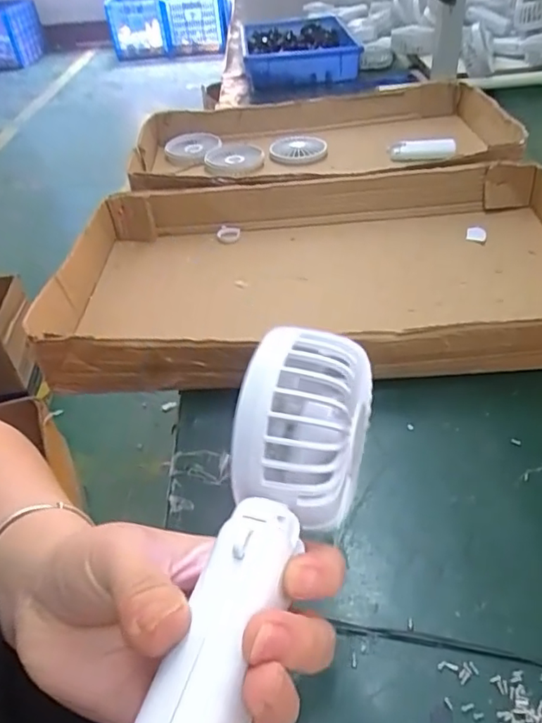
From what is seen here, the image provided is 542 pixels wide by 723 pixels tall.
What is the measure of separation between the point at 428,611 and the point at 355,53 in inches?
41.64

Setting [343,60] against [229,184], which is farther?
[343,60]

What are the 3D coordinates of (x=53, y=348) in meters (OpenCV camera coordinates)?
(-0.179, -0.010, 0.459)

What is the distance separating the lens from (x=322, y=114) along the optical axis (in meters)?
0.88

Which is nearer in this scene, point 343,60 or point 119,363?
point 119,363

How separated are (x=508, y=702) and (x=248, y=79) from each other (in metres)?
1.10

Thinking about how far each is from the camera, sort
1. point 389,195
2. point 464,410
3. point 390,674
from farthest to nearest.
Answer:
point 389,195 → point 464,410 → point 390,674

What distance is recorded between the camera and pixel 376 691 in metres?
0.29

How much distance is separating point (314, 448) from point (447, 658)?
15.1 centimetres

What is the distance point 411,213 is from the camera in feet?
2.16

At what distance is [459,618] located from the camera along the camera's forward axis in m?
0.31

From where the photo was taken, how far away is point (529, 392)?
43.8cm

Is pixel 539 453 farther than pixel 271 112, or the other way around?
pixel 271 112

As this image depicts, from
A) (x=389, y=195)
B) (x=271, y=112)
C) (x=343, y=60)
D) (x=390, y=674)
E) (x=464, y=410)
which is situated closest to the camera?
(x=390, y=674)

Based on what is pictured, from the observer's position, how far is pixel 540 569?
1.080ft

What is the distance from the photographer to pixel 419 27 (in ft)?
3.71

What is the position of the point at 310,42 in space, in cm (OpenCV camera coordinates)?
(8.5, -67.7, 118.3)

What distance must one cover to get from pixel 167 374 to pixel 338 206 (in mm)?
325

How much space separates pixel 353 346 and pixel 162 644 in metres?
0.14

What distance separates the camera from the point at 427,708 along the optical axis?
279 millimetres

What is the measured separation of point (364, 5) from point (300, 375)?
1.34 meters

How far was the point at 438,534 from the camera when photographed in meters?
0.35

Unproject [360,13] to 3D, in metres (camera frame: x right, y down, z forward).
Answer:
(0.212, -0.827, 1.319)
